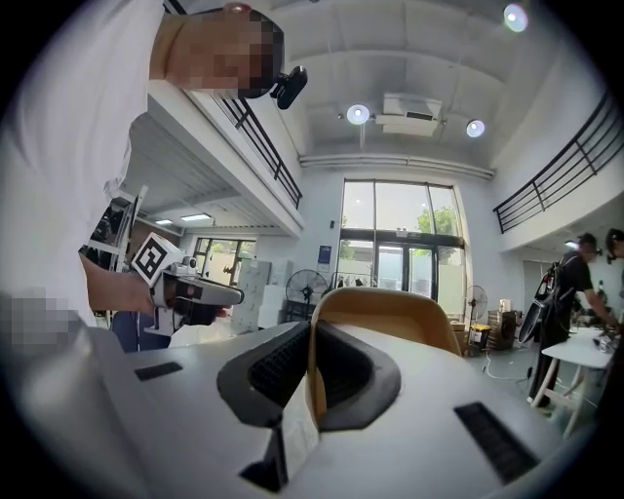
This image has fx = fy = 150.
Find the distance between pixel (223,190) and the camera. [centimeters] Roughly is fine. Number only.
232

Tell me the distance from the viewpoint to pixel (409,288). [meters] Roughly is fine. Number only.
3.06

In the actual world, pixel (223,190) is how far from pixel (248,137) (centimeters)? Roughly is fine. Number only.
101

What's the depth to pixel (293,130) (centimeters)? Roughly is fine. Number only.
319

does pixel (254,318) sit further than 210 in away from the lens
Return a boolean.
False

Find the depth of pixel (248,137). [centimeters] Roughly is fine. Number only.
195

